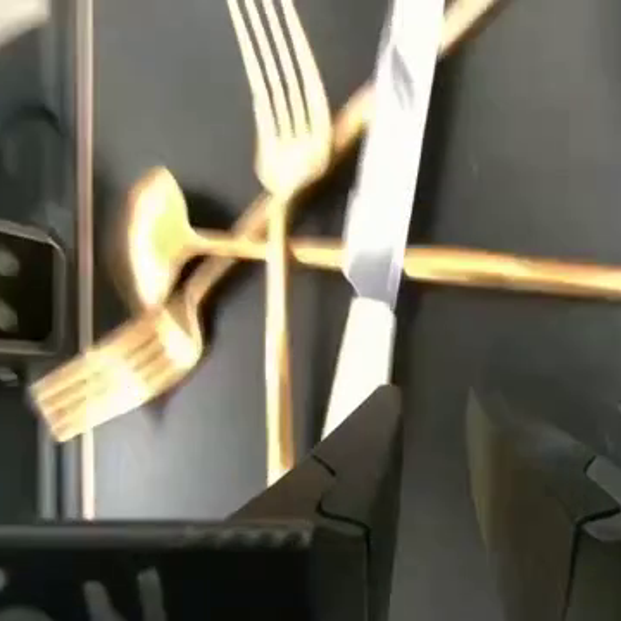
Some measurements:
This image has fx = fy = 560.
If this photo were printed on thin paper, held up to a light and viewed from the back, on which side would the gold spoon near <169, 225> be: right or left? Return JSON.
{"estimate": "right"}
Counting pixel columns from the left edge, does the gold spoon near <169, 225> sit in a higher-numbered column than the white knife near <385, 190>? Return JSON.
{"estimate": "no"}
